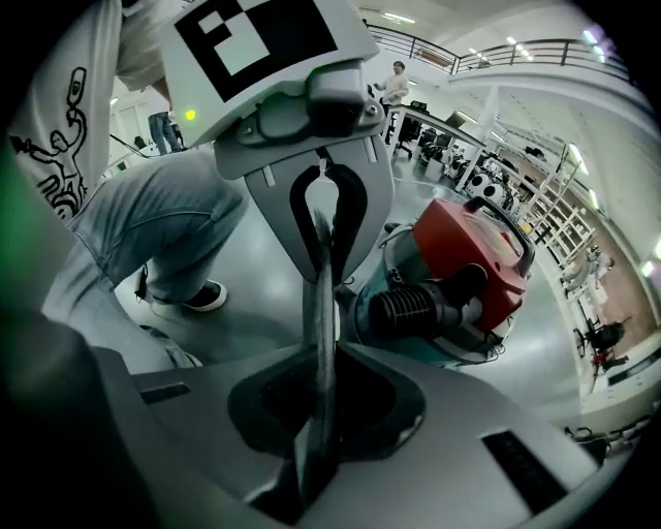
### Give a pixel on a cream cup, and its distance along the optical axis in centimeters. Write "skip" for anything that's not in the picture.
skip

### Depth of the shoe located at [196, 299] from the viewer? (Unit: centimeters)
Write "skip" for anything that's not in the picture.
roughly 41 centimeters

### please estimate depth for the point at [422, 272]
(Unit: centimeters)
roughly 19 centimeters

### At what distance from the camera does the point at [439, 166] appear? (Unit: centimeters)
roughly 171 centimeters

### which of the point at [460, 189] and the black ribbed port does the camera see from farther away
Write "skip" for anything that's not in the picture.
the point at [460, 189]

